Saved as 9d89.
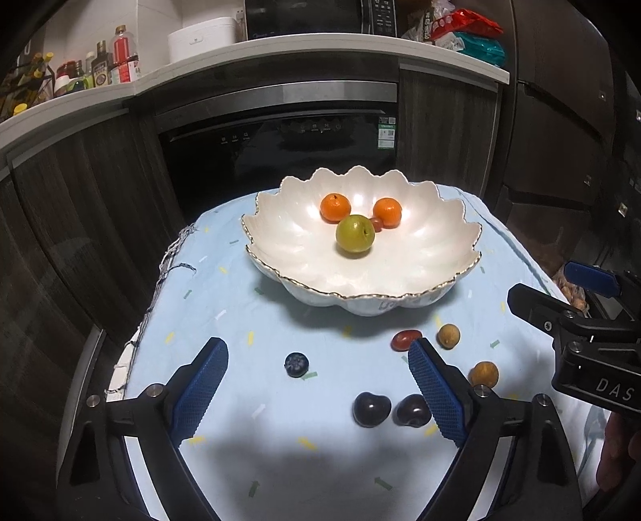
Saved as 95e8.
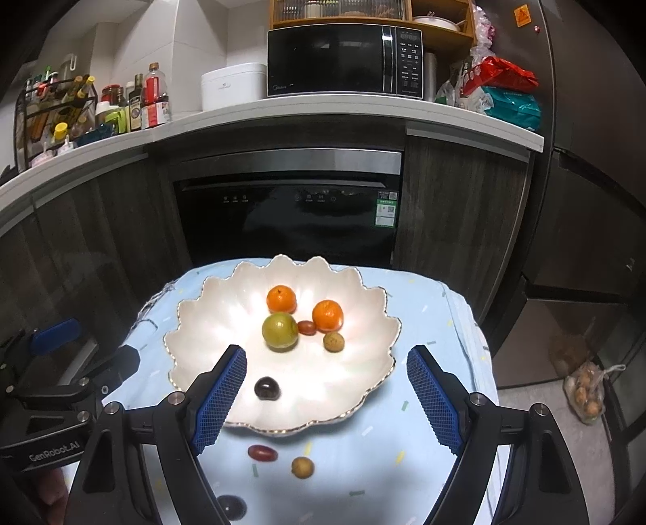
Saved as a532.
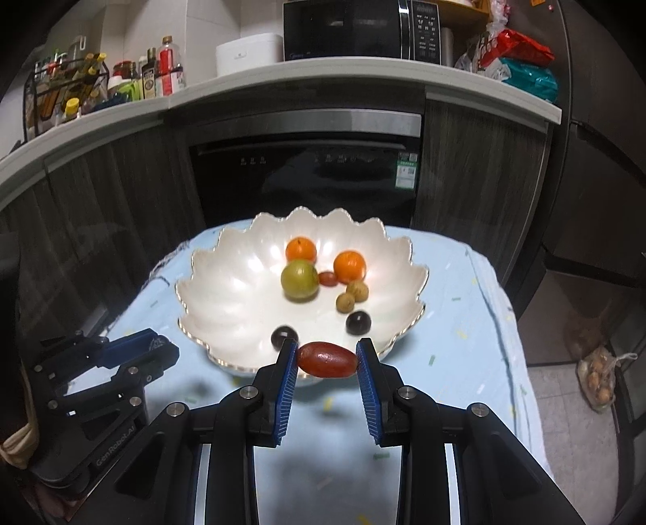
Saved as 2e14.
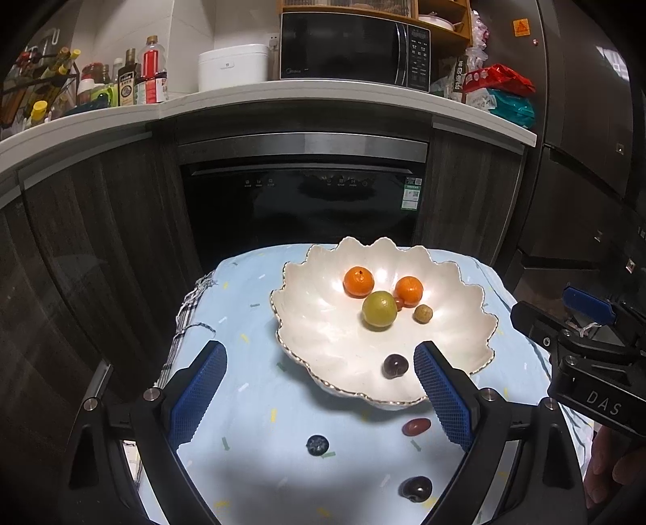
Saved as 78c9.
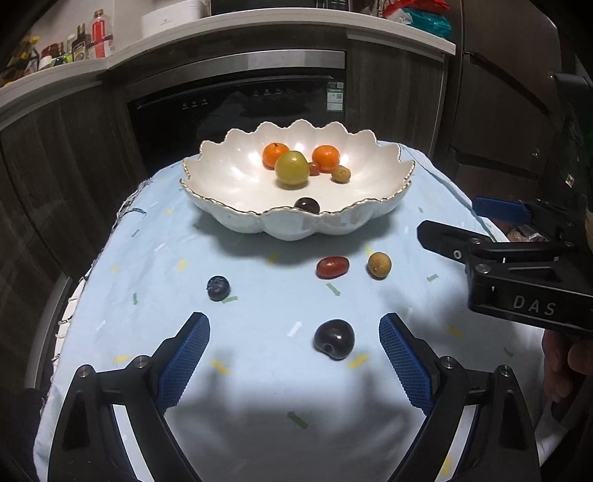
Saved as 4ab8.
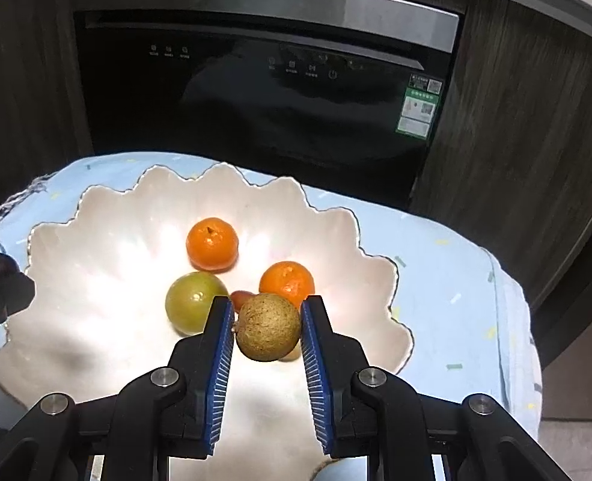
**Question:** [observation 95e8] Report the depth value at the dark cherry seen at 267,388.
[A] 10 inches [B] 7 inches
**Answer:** A

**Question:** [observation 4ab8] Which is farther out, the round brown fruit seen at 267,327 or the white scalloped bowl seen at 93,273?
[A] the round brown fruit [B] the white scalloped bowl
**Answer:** B

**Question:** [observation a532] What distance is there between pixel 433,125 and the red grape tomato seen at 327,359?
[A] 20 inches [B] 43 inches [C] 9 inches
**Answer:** A

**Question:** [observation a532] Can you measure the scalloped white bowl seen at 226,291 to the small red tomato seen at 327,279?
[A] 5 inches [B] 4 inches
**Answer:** A

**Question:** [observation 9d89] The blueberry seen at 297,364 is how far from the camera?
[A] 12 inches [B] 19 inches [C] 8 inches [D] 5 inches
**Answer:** C

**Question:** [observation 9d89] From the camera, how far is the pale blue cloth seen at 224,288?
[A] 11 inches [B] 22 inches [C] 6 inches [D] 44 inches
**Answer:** A

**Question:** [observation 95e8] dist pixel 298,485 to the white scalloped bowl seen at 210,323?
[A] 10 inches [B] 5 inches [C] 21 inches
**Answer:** A

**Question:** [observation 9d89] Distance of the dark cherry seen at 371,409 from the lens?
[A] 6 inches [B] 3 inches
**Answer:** A

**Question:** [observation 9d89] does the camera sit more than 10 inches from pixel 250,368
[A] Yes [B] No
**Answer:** B

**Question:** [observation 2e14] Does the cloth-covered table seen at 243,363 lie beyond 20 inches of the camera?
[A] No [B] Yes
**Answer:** A

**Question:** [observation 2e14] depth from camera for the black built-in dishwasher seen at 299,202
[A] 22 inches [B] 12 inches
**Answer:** A

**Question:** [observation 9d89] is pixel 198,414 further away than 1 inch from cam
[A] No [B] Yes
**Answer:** B

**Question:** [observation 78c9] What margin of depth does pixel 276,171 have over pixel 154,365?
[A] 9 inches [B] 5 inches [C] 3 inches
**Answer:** A

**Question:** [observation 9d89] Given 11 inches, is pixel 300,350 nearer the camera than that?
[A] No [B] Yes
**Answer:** B

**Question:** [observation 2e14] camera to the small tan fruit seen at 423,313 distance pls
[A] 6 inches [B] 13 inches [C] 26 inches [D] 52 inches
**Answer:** B

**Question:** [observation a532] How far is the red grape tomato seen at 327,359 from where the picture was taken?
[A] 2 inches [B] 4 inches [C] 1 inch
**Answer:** B

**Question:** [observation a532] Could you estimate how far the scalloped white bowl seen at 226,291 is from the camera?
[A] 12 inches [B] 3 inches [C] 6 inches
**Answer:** A

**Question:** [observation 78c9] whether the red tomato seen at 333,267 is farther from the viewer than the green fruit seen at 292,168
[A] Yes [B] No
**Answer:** B

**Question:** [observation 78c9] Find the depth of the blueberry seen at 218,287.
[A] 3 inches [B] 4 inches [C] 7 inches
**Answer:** C

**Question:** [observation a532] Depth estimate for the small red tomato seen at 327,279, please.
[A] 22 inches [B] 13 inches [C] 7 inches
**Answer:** B

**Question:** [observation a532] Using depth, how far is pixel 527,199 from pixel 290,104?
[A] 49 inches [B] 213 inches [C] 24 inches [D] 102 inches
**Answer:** C

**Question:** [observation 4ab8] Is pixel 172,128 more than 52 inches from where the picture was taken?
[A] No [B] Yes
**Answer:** A

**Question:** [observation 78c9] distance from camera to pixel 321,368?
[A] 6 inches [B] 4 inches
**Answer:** A

